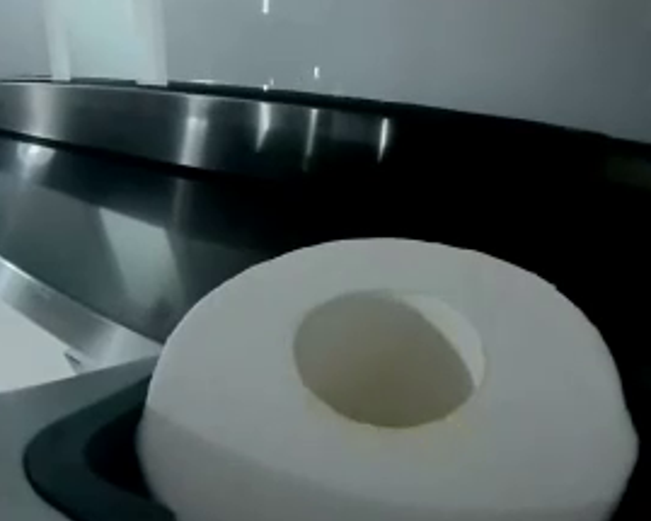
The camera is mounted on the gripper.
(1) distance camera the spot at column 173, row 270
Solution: Roughly 27.8 cm.
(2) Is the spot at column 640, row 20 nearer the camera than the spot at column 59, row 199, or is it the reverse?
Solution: The spot at column 640, row 20.
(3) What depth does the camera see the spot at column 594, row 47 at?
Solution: Roughly 21.3 cm.
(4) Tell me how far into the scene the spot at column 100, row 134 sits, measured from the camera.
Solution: Roughly 44.7 cm.
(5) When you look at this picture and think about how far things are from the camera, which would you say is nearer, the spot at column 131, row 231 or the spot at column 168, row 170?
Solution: The spot at column 131, row 231.
